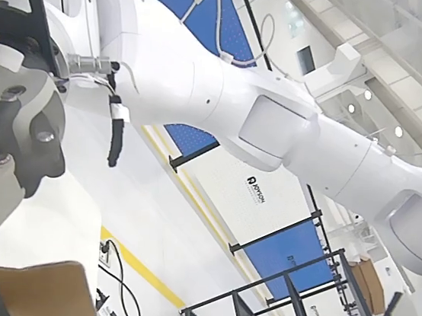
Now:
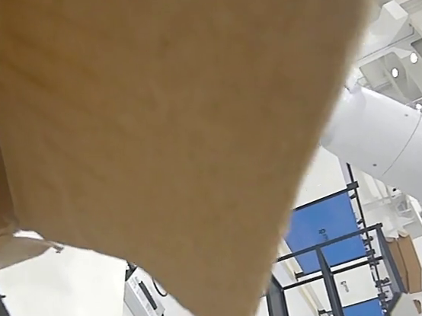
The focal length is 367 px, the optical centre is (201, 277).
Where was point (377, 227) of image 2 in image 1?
[340, 252]
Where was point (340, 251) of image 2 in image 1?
[308, 276]
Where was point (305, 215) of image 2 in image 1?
[274, 242]
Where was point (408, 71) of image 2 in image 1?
[363, 107]
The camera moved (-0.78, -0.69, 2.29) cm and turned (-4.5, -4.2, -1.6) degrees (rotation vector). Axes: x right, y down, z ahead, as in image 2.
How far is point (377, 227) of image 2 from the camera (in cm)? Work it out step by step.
In image 1: (340, 252)
Lens distortion: small
With the camera's turn undone = (340, 252) rotated by (4.5, 4.2, 1.6) degrees = (374, 226)
Shift in x = 374 − 377 = -3 px, too small to triangulate
Depth by eye ≈ 192.9 cm
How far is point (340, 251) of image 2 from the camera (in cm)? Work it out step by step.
In image 1: (308, 276)
Lens distortion: small
With the camera's turn undone = (308, 276) rotated by (4.5, 4.2, 1.6) degrees = (339, 250)
Shift in x = 339 − 340 = -1 px, too small to triangulate
Depth by eye ≈ 379.8 cm
